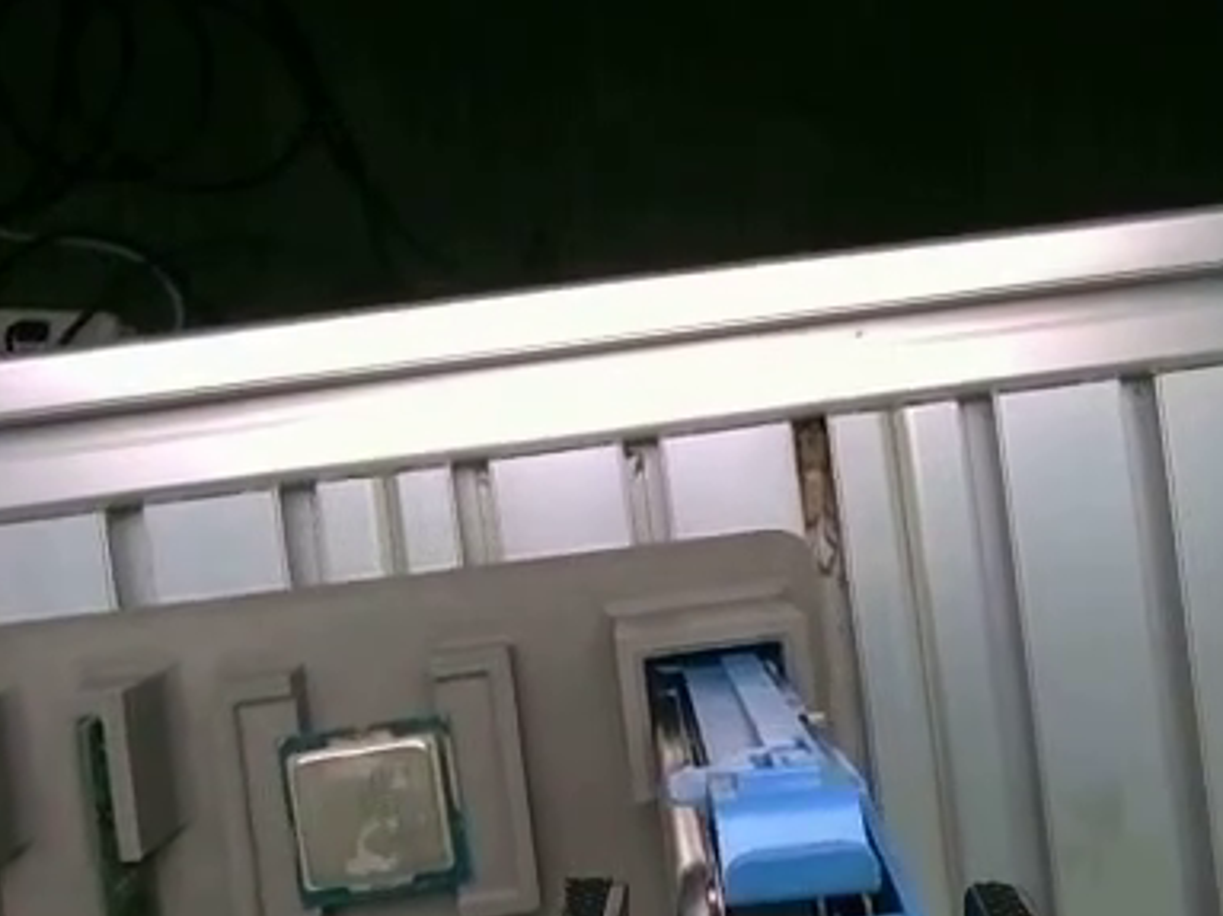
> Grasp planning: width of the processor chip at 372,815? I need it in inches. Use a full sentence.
Side to side, the width of the processor chip at 372,815 is about 1.5 inches.
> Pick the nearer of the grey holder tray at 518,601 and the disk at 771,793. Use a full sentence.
Of the grey holder tray at 518,601 and the disk at 771,793, the one in front from the camera's view is the disk.
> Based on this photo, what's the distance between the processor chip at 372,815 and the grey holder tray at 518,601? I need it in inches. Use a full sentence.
As the crow flies, the processor chip at 372,815 to the grey holder tray at 518,601 is 2.2 inches.
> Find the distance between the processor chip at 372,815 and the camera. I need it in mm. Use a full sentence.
From the viewpoint of this photo, the processor chip at 372,815 is 271 millimeters away.
